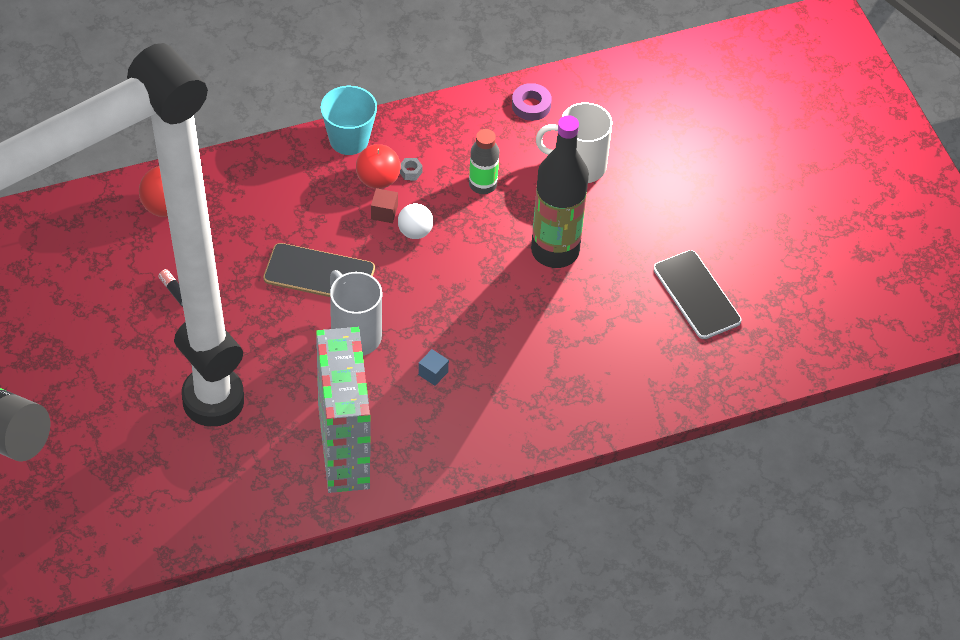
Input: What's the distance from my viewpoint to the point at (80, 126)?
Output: 300 centimetres, roughly.
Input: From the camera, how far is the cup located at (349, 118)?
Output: Maybe 392 centimetres.
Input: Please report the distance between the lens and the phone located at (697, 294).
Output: Somewhere near 376 centimetres.
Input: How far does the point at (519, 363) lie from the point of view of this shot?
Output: The depth is 368 centimetres.
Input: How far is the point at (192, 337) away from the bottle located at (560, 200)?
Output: My estimate is 60 centimetres.
